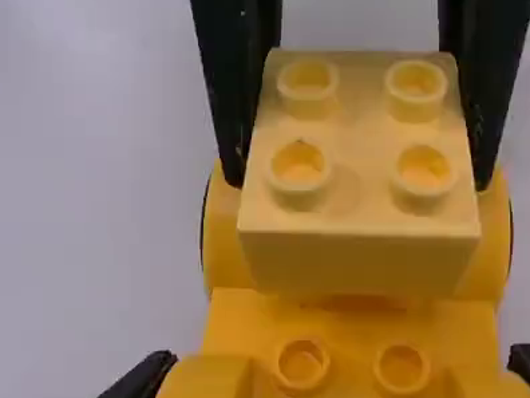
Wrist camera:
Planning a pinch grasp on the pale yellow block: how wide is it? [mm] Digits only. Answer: 32
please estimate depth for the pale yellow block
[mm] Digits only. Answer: 74
